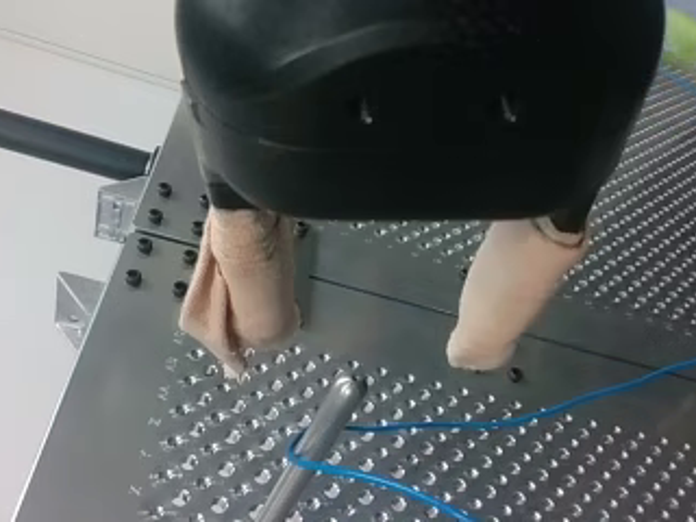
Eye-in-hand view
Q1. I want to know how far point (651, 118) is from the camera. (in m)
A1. 0.881 m.

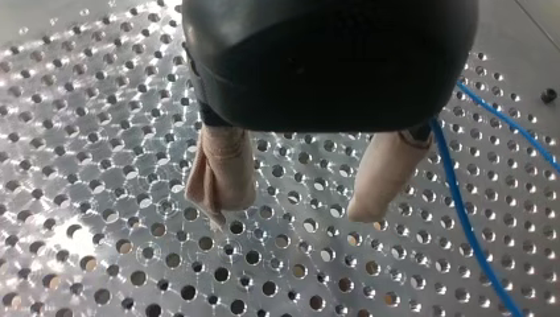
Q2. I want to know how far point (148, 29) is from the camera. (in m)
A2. 0.275 m.

